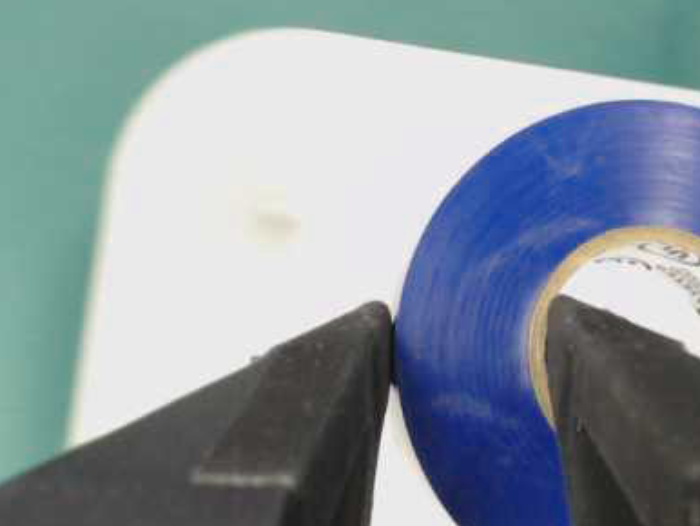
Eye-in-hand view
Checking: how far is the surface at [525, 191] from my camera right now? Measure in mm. Around 160mm
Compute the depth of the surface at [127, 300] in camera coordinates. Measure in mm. Around 232mm
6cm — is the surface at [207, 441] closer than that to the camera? No
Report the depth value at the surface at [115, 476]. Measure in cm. Around 8.9cm
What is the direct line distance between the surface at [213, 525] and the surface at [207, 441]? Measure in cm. Around 1.5cm
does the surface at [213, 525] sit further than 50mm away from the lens Yes
